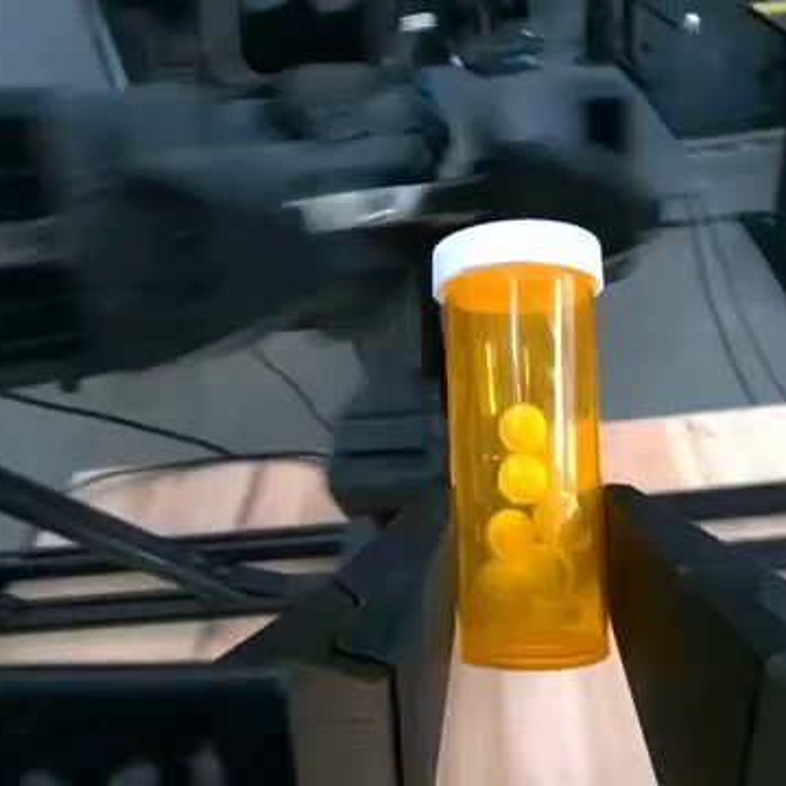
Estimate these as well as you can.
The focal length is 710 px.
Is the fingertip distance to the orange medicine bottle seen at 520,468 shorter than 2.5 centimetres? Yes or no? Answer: yes
